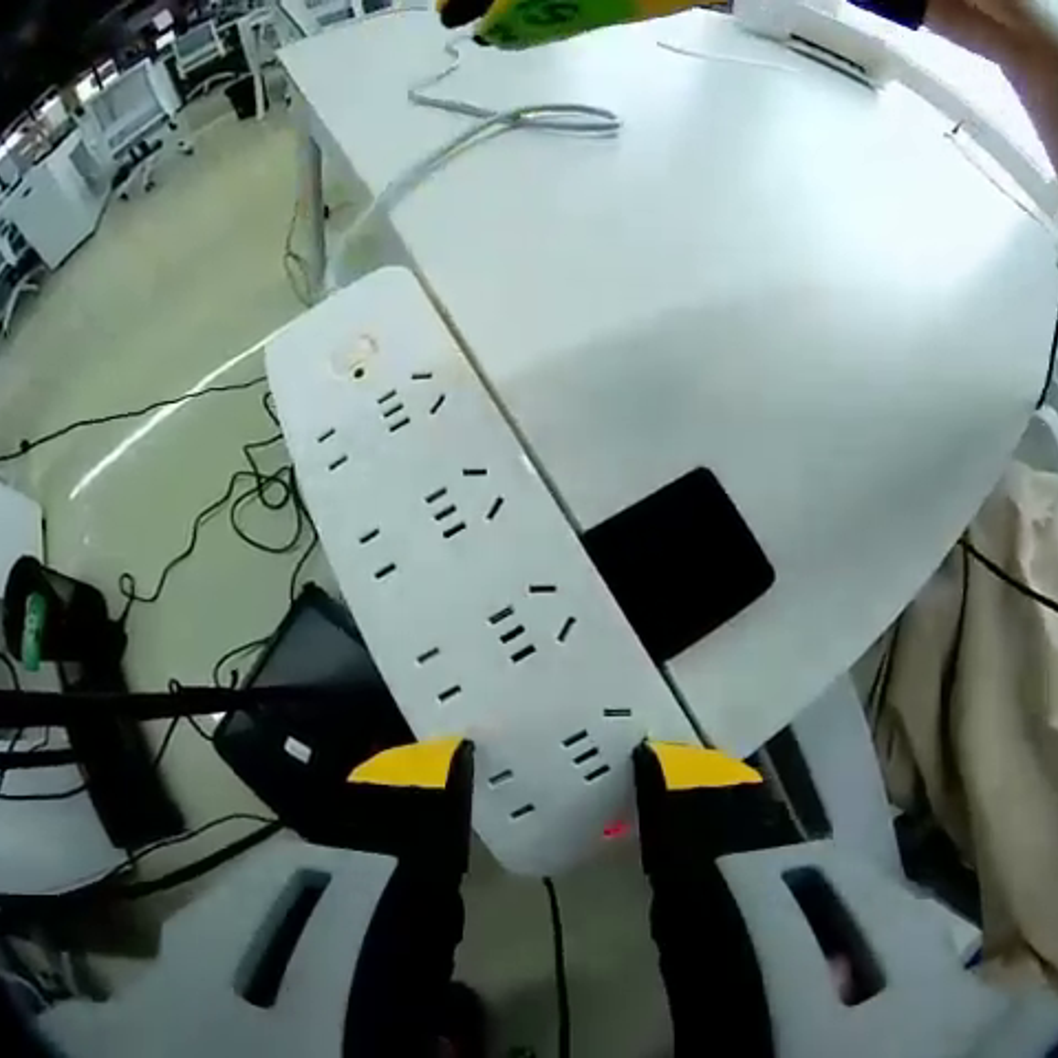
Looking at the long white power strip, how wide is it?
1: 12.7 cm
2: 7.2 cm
2

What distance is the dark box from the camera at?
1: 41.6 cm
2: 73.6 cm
2

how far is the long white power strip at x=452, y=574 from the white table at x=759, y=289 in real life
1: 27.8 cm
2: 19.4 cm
2

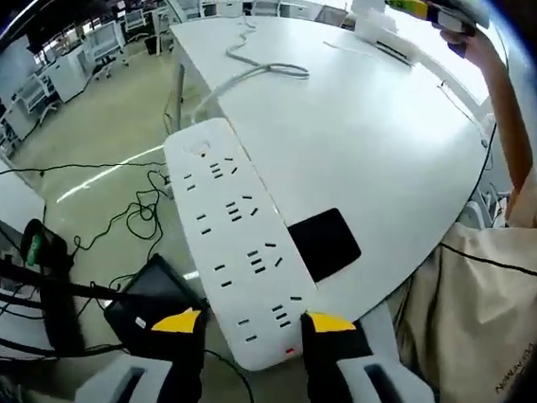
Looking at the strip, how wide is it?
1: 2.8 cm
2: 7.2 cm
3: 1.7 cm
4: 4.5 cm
2

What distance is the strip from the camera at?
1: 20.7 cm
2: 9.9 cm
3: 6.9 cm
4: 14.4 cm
4

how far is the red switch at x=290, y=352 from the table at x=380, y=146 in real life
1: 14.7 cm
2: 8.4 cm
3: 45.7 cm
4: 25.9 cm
4

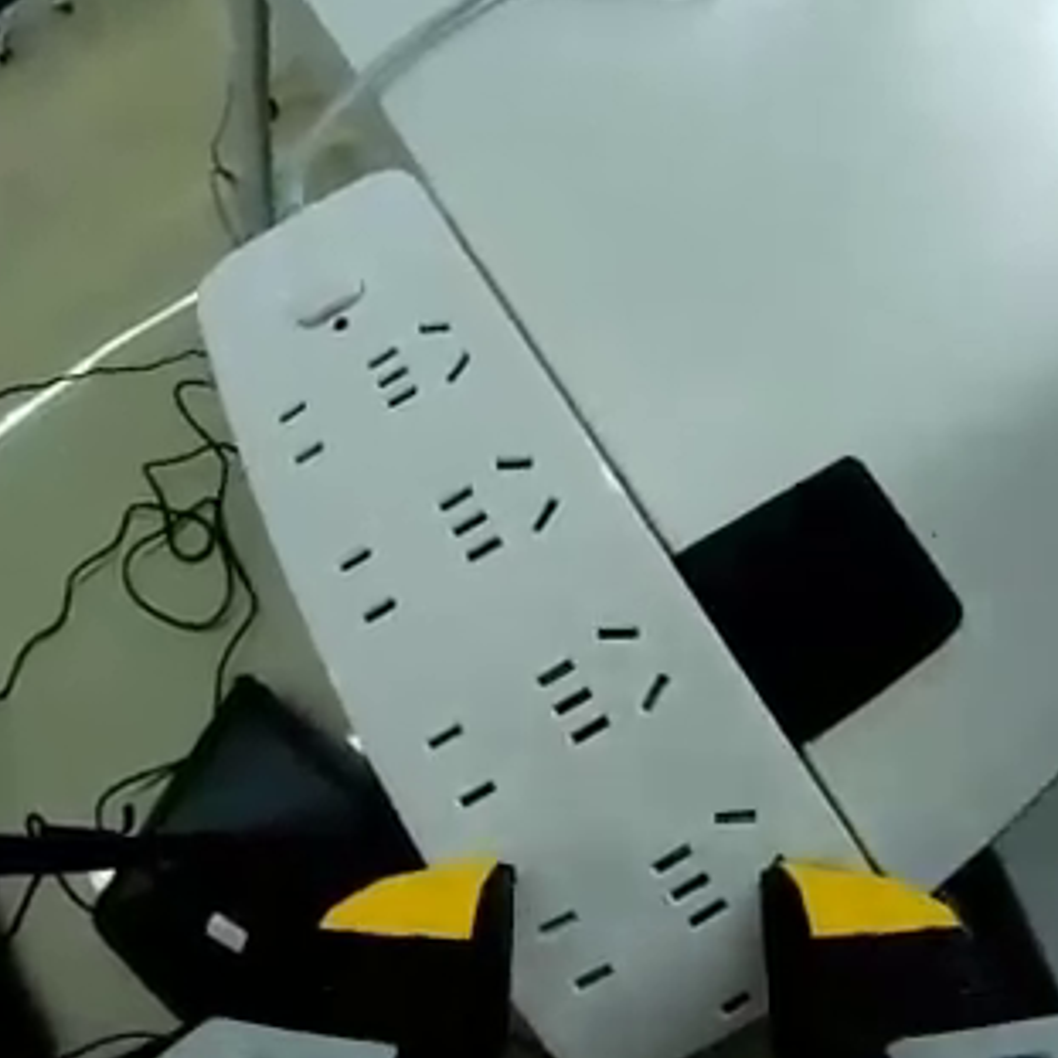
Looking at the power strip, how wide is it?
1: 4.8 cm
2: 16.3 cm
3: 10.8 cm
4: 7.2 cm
4

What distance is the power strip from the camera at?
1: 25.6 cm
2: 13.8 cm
2

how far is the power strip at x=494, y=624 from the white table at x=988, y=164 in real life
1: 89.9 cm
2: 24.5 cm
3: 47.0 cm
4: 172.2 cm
2

